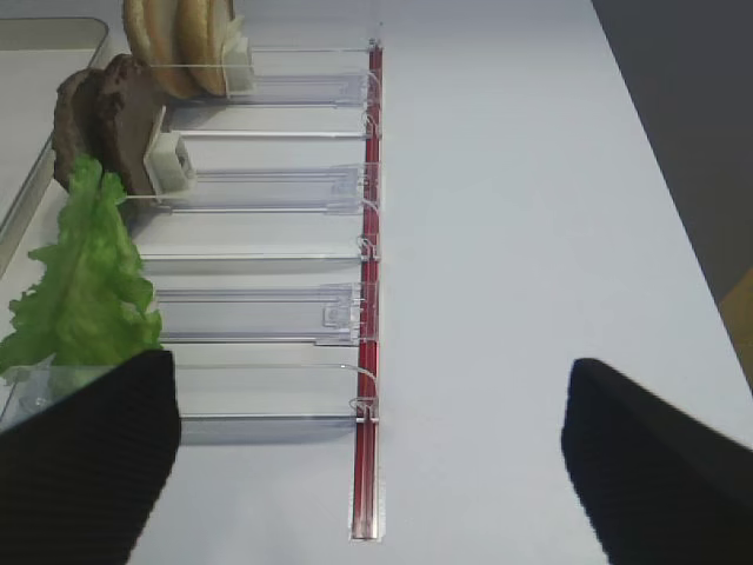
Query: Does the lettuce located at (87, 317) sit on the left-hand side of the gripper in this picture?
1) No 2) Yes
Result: 2
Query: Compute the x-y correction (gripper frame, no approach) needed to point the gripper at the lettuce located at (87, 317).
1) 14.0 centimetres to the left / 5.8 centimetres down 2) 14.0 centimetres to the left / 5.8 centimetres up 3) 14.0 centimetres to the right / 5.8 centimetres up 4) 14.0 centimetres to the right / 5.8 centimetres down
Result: 1
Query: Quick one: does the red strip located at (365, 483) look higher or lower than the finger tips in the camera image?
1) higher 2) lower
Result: 2
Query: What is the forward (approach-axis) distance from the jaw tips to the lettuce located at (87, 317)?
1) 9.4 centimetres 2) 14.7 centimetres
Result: 2
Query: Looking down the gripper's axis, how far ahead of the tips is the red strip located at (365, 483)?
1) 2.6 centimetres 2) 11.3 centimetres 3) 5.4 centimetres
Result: 2
